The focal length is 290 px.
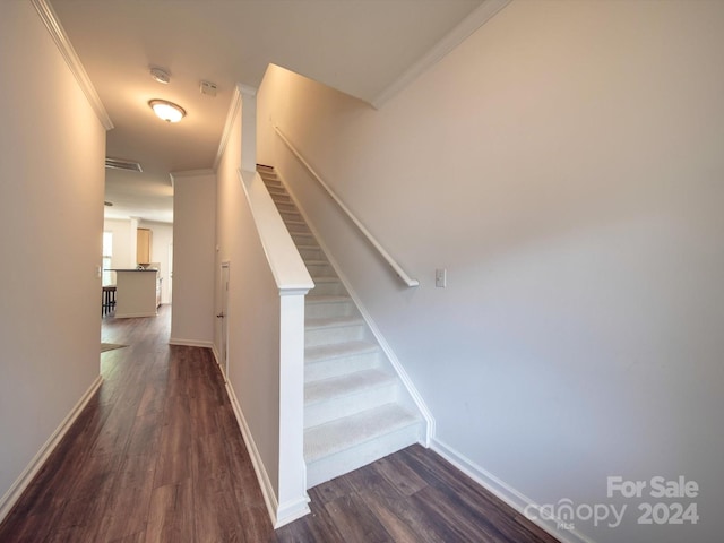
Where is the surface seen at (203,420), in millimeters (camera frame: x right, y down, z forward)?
(-1272, 1191, 2324)

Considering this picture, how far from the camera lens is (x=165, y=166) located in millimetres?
4438

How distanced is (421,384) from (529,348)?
84 centimetres

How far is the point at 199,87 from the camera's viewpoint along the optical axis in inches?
94.7

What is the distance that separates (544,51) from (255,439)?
8.65 ft

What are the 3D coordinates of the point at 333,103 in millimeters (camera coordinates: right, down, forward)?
(-310, -1806, 3121)

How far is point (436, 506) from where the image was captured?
150cm

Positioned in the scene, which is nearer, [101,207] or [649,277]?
[649,277]

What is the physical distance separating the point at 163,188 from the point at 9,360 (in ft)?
16.7

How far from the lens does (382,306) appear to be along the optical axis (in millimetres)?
2395

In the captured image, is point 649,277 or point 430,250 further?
point 430,250

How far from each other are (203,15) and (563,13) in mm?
1859

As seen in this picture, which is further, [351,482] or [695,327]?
[351,482]

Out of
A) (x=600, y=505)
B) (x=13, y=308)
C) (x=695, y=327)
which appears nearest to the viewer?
(x=695, y=327)

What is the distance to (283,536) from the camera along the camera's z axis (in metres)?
1.32

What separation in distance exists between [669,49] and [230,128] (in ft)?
10.5

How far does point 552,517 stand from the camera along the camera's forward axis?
1.34 metres

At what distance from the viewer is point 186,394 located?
2791 mm

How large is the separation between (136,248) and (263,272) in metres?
9.81

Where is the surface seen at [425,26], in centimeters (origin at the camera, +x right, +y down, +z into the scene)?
(37, -142, 168)

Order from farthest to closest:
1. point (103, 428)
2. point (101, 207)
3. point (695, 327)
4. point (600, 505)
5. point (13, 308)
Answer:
point (101, 207) → point (103, 428) → point (13, 308) → point (600, 505) → point (695, 327)

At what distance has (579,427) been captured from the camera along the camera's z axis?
1259mm

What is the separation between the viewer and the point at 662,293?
1.04 metres
